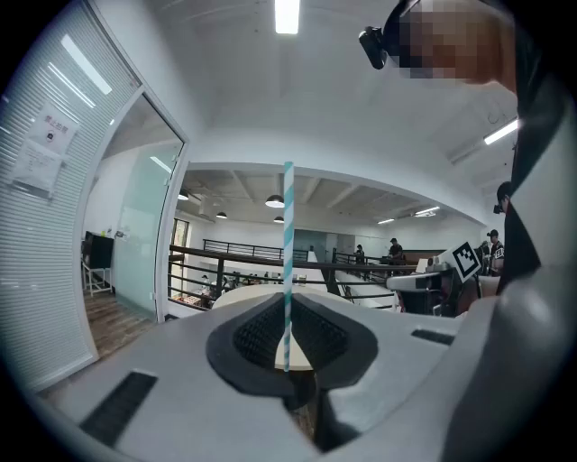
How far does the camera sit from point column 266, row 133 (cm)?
Roughly 166 cm
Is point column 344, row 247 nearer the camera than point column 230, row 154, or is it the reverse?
Point column 230, row 154
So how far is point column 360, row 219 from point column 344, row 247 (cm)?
Roughly 196 cm
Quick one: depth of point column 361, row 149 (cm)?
Roughly 172 cm
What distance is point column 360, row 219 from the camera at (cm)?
Roughly 773 cm
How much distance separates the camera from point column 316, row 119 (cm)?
Roughly 173 cm
